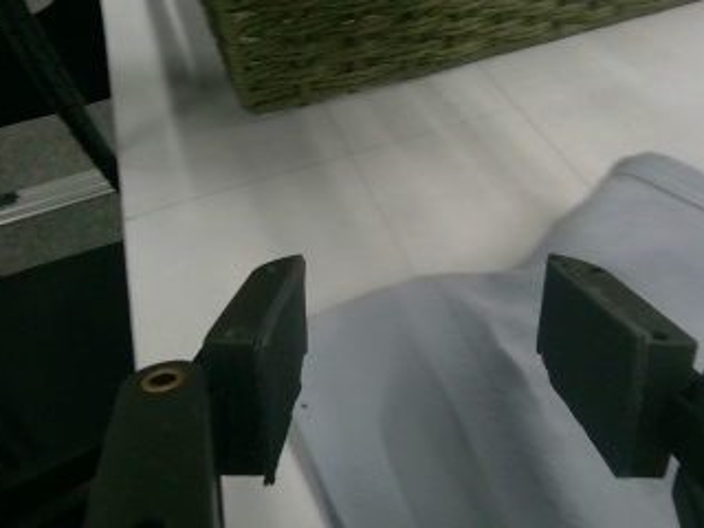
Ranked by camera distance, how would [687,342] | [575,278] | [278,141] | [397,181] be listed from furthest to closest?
[278,141] → [397,181] → [575,278] → [687,342]

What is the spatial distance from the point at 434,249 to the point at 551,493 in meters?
0.10

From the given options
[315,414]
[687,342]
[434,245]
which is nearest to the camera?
[687,342]

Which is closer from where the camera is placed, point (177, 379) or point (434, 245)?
point (177, 379)

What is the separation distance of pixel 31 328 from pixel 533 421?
26.1 centimetres

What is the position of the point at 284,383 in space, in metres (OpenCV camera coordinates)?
(-0.011, 0.021, 0.084)

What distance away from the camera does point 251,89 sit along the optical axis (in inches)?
9.38

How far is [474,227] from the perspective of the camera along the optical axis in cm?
20.0

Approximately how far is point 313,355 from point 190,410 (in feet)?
0.37

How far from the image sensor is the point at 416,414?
0.16 meters

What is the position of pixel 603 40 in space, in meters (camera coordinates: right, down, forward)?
(0.148, -0.131, 0.270)

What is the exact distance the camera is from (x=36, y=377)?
0.830 feet

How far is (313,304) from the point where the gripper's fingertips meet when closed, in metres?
0.08

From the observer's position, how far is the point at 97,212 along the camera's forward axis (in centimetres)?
113.3

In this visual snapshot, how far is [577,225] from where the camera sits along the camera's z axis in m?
0.20

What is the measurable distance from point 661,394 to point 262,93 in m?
0.22

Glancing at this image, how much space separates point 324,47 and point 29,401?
22.8 cm

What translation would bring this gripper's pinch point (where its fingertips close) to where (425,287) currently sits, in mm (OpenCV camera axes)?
(14, 3, 74)

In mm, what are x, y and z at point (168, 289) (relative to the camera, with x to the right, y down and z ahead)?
(-73, 10, 196)

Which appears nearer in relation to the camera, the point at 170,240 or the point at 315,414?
the point at 315,414

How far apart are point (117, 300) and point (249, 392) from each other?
0.781 feet

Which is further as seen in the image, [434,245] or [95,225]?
[95,225]

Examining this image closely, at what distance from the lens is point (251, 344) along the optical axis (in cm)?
7.1

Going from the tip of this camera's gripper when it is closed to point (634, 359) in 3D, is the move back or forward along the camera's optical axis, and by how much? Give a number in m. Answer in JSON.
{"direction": "back", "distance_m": 0.042}

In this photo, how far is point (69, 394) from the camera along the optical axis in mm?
250

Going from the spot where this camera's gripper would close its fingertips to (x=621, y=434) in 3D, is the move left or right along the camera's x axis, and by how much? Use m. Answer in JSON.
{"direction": "right", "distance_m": 0.027}

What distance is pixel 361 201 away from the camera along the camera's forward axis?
0.21 meters
